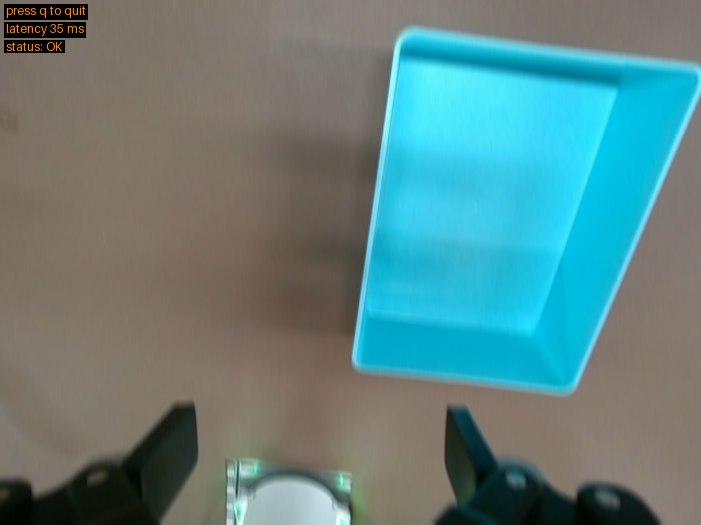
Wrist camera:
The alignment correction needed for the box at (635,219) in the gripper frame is 27 cm to the right and 7 cm up.
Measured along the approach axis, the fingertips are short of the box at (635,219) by 23 cm.
